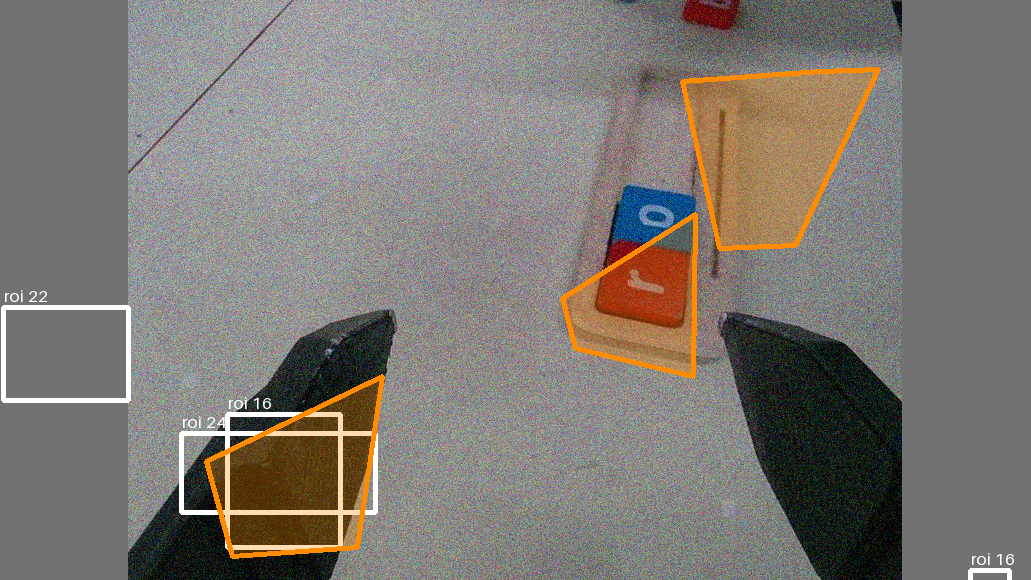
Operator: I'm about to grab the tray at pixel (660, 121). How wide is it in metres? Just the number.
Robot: 0.062
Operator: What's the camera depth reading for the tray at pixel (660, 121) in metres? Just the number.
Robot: 0.233
